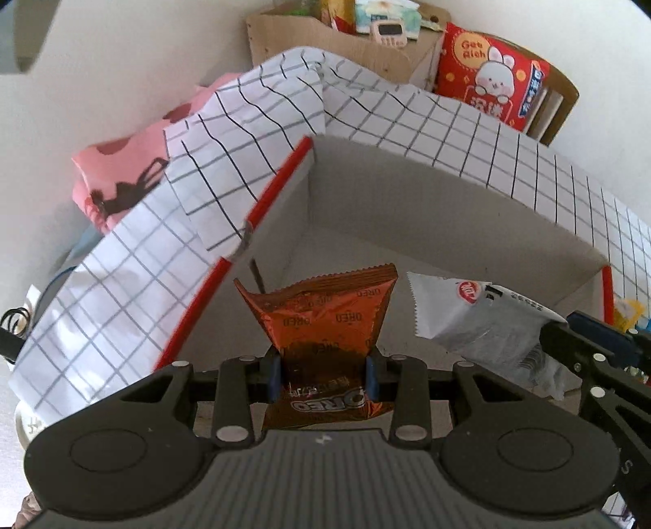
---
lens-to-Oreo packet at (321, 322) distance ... 10.8 centimeters
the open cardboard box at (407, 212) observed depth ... 24.3 centimeters
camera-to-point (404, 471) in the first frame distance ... 4.8 centimeters
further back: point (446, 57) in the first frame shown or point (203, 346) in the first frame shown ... Point (446, 57) in the first frame shown
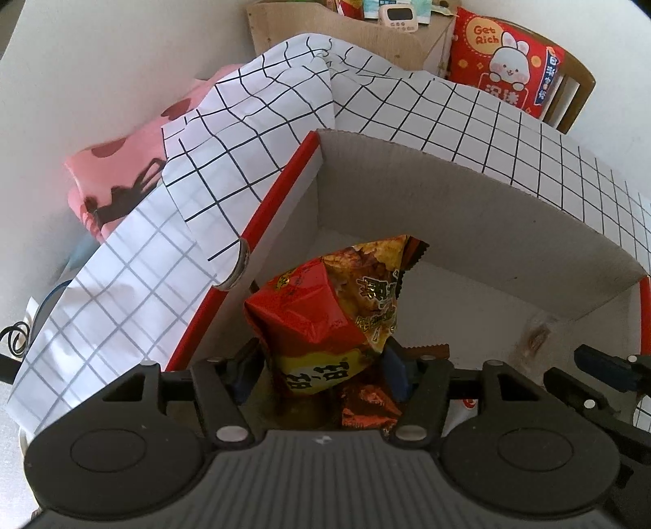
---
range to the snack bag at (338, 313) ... 11.8 centimeters
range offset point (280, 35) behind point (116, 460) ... 38.7 centimeters
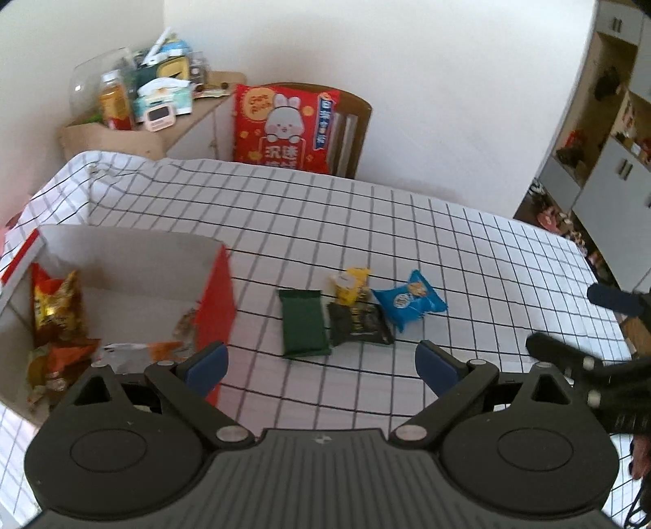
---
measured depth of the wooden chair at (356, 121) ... 96.3 centimeters
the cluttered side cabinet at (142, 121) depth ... 61.4 centimeters
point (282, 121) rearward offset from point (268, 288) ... 53.4 centimeters
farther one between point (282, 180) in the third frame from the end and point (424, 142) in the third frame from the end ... Point (424, 142) in the third frame from the end
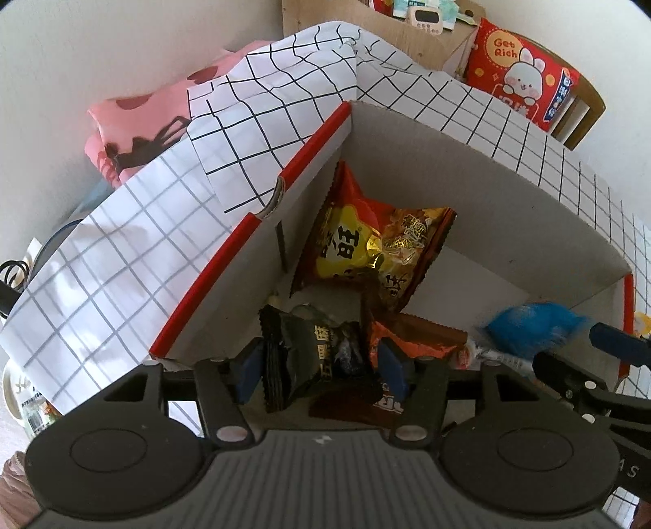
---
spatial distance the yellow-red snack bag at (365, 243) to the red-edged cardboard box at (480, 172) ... 10.3 centimeters
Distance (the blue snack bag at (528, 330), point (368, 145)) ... 19.0 centimeters
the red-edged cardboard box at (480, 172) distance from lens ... 19.1 centimeters
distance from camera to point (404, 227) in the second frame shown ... 22.8 centimeters
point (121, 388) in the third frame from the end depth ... 7.2 centimeters
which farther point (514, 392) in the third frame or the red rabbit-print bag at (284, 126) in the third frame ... The red rabbit-print bag at (284, 126) in the third frame
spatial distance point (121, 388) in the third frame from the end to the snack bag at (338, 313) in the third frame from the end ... 8.3 centimeters
